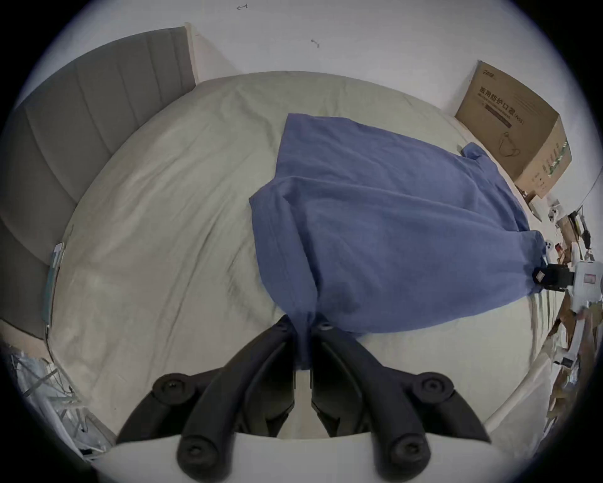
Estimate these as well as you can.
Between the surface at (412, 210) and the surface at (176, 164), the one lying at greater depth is the surface at (176, 164).
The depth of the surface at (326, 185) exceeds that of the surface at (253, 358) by 11.9 centimeters.
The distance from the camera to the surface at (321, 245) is 15.0 centimeters.
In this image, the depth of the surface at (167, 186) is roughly 18.3 centimeters.
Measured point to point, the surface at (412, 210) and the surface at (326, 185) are 10.3 centimeters apart.
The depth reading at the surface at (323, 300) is 13.1 centimeters.
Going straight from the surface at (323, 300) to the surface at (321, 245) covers 4.6 centimeters.
